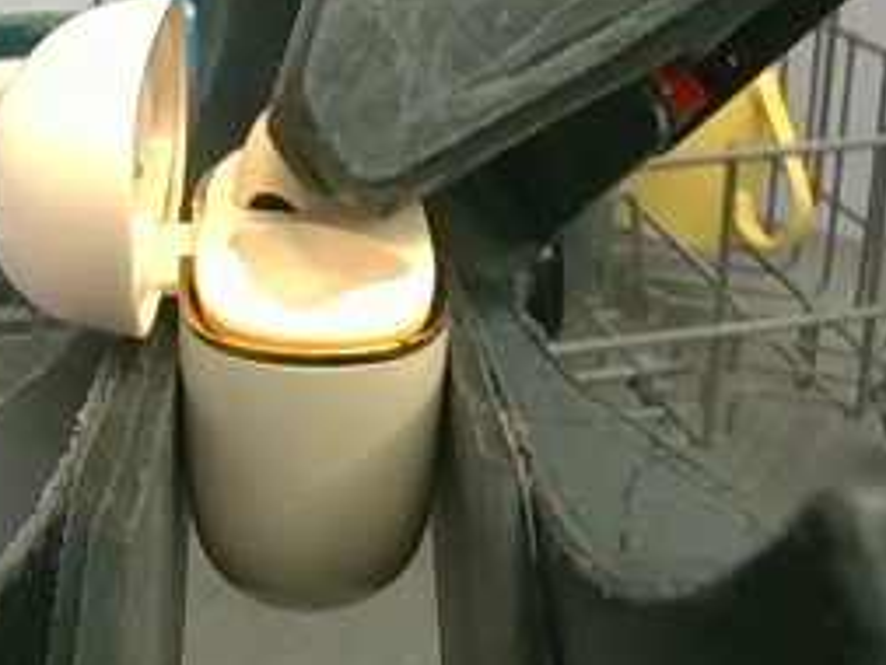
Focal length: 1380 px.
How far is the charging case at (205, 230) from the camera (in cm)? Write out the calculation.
Actual size: about 5.1 cm
Opposite edges: (61, 30), (422, 529)
Apparent size = sqrt((422 - 61)^2 + (529 - 30)^2) = 616 px
Distance from the camera = focal length * actual size / apparent size = 1380 * 5.1 / 616 = 11.4 cm
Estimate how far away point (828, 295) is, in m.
0.71
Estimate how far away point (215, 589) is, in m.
0.51
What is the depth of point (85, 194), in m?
0.10
